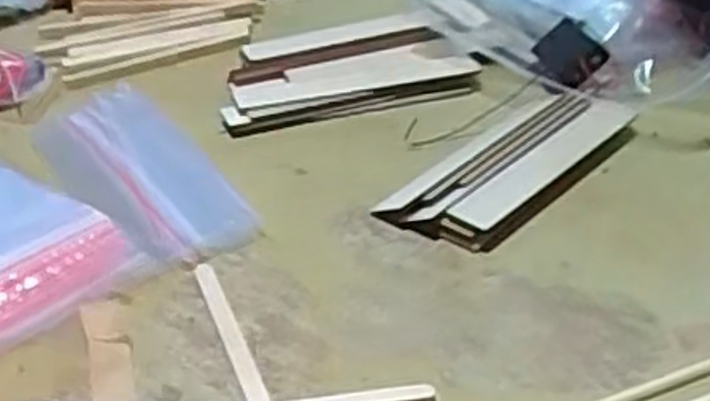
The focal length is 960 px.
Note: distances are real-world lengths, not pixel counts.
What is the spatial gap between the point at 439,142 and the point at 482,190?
73 mm

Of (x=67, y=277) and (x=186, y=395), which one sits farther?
(x=67, y=277)

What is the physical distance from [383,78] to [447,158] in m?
0.101

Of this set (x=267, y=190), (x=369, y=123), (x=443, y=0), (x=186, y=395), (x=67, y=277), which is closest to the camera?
(x=186, y=395)

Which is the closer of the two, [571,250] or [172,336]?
[172,336]

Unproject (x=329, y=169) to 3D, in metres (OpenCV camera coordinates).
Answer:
(-0.015, -0.018, 0.563)

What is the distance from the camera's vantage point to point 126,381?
1.362 feet

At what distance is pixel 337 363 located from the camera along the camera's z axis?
1.407ft

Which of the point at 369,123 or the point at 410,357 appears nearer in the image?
the point at 410,357

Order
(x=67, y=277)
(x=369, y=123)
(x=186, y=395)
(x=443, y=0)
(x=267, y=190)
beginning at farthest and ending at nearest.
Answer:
(x=443, y=0)
(x=369, y=123)
(x=267, y=190)
(x=67, y=277)
(x=186, y=395)

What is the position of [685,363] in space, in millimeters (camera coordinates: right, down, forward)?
(142, 70, 426)

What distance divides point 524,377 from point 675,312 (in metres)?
0.091

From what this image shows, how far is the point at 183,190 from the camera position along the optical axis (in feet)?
1.704

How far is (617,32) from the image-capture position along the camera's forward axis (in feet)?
2.131

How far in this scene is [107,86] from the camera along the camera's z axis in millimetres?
649

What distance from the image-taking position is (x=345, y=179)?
1.807ft

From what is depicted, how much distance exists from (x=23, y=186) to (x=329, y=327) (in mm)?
202

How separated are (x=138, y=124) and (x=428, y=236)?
0.198 m

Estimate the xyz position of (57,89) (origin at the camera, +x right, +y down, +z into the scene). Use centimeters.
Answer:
(-20.1, -7.5, 64.0)

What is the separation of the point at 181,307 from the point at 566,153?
24.0 cm

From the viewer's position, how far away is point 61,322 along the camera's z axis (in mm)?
441

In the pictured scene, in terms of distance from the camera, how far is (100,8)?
74.9 cm

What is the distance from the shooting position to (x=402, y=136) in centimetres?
59.4
